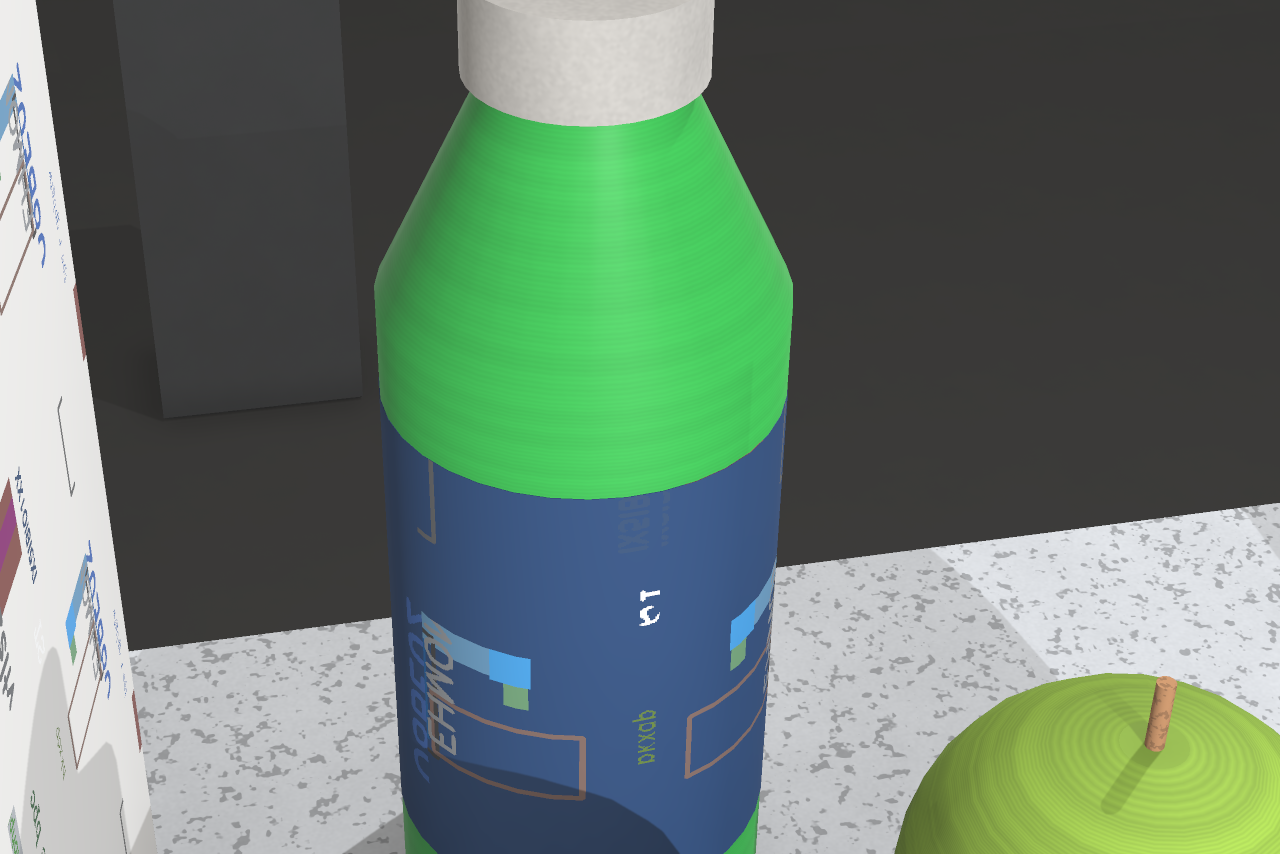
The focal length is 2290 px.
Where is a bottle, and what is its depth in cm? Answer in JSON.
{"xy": [582, 446], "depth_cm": 27.1}
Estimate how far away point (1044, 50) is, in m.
2.519
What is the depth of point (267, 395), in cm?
191.2
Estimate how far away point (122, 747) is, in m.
0.302
